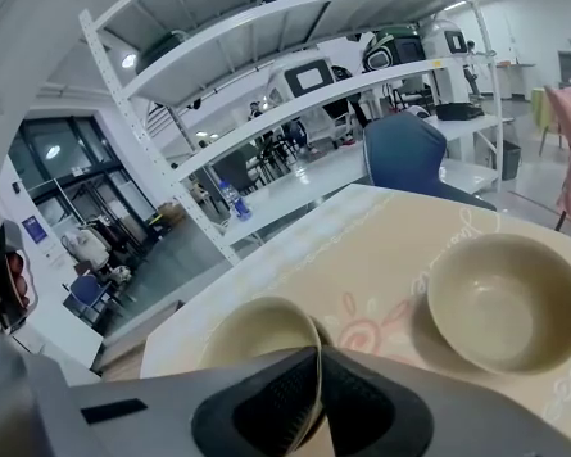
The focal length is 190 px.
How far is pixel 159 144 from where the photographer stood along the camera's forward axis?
6058 millimetres

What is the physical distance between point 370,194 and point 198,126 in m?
7.228

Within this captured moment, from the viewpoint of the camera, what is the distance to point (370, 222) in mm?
293

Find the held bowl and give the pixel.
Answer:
(252,330)

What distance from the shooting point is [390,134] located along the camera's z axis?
2.566ft

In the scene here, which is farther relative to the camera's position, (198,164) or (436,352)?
(198,164)

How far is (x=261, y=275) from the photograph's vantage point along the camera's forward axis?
0.333m

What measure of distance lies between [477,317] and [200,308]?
0.417 m

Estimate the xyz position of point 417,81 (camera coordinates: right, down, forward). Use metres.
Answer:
(1.889, -2.353, 2.197)

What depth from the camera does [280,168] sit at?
3609 millimetres

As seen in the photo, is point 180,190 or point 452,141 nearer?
point 180,190

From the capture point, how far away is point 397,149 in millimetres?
776

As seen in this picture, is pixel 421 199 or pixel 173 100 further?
pixel 173 100

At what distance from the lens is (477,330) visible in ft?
0.311

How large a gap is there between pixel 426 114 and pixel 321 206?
1.825 meters

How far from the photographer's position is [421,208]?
254 mm

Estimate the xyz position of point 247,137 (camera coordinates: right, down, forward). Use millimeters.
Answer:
(-164, -372, 780)

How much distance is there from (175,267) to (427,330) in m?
3.944
